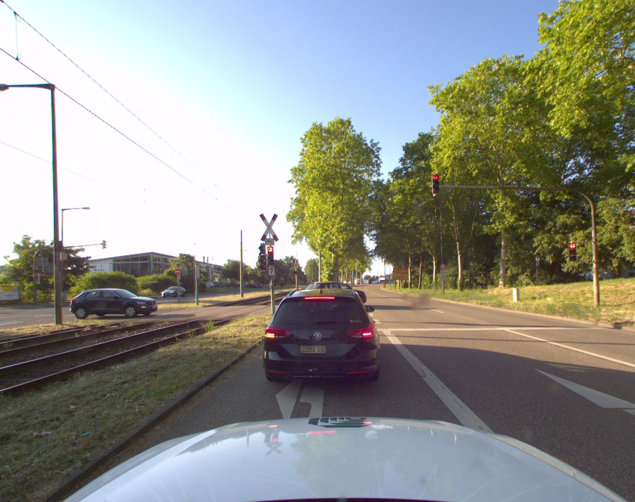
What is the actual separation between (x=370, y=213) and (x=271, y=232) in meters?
21.4

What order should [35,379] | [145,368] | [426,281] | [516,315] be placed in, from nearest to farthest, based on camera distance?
[145,368] < [35,379] < [516,315] < [426,281]

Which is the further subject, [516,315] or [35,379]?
[516,315]

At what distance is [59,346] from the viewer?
34.3ft

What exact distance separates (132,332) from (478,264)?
47.2 metres

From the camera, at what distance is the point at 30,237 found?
41362 mm

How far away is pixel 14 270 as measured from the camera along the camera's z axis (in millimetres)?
37282

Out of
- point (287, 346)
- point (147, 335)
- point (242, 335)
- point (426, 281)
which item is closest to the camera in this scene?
point (287, 346)

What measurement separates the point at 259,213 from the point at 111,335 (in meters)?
7.31

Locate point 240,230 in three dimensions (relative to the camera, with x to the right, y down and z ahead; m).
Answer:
(-9.18, -2.35, 43.92)

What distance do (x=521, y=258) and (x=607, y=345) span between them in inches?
1257

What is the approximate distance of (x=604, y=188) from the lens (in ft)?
85.1

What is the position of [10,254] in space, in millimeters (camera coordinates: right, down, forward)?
(-32287, 455, 39163)

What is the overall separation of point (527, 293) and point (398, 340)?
59.7ft

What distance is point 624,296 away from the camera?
15.0 m

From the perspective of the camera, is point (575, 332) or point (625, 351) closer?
point (625, 351)

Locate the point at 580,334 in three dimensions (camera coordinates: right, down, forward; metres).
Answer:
(7.39, 2.32, 9.49)

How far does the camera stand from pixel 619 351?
7158 millimetres

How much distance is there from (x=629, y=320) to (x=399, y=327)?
7.48m

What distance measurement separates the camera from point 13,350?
9.86 metres

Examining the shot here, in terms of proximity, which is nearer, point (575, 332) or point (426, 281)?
point (575, 332)

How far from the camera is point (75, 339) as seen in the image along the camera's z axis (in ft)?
37.0

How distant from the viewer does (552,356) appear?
684cm
